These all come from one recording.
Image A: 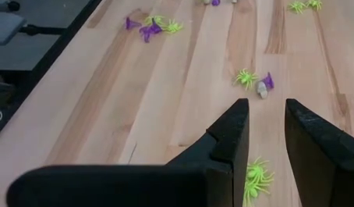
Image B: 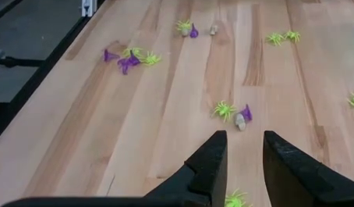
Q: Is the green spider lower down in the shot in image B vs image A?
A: yes
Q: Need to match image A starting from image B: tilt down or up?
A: down
